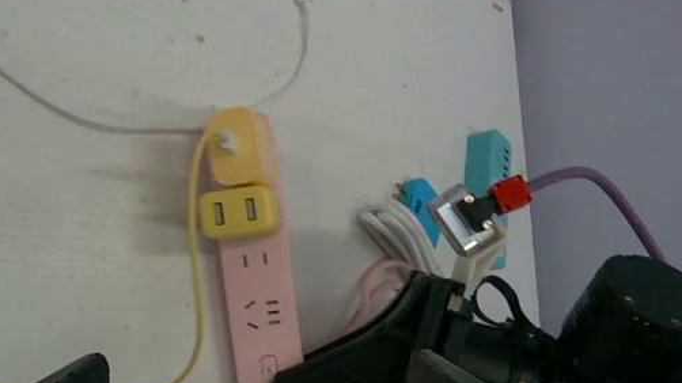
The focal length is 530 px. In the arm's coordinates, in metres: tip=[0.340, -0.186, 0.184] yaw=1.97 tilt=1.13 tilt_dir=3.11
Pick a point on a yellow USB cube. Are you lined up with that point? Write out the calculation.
Yellow USB cube: pixel (245, 212)
Going straight down, the gripper lands at: (45, 347)
Error right in the image ≈ 0.081 m
Error up in the image ≈ 0.074 m
Image right, in the arm's axes = (cos(yaw), sin(yaw)) = (cos(1.97), sin(1.97)) = (-0.389, 0.921)
Image up, in the arm's axes = (-sin(yaw), cos(yaw)) = (-0.921, -0.389)
Move = error right × image right + error up × image up = 0.081 × (-0.389, 0.921) + 0.074 × (-0.921, -0.389) = (-0.100, 0.046) m
Goal = tip + move = (0.340, -0.186) + (-0.100, 0.046) = (0.240, -0.140) m
Length of the move = √((-0.100)² + 0.046²) = 0.110 m
Lined up (within 0.02 m)? 0.110 ≥ 0.02, so no
